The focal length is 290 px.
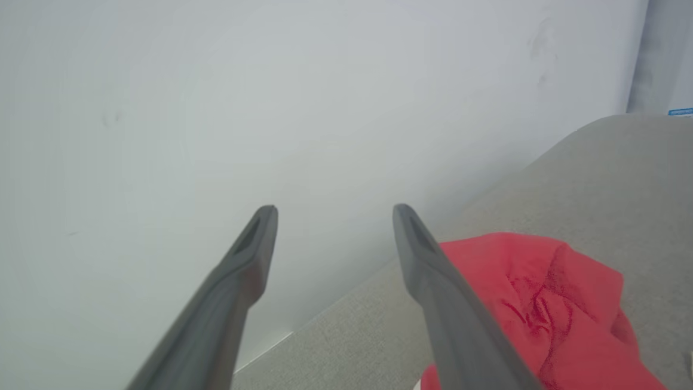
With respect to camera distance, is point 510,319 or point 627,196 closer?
point 510,319

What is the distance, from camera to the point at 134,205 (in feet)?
1.095

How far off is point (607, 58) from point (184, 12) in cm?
91.5

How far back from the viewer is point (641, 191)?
0.347 meters

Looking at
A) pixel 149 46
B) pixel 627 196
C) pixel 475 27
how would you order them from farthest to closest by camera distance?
pixel 475 27
pixel 627 196
pixel 149 46

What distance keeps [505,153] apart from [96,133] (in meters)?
0.685

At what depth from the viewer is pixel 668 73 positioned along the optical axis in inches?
29.19

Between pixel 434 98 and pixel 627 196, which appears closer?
pixel 627 196

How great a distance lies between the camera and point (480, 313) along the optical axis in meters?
0.064

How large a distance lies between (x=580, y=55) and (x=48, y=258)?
3.248 feet

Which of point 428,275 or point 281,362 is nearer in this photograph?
point 428,275

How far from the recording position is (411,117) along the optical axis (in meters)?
0.470

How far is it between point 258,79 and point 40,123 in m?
0.219

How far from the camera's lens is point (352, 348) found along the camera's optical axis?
0.288m

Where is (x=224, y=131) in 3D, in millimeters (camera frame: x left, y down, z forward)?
(146, -76, 350)

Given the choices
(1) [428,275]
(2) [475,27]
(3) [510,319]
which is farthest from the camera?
(2) [475,27]

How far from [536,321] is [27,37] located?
1.599 feet

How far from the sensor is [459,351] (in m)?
0.061

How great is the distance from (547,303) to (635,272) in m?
0.132

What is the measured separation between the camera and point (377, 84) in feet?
1.382

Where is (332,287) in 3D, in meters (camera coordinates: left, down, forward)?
(0.025, 0.165, 0.523)

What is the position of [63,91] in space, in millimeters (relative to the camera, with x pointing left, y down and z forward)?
(273, -100, 269)

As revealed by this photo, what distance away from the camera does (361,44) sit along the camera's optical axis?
1.275ft
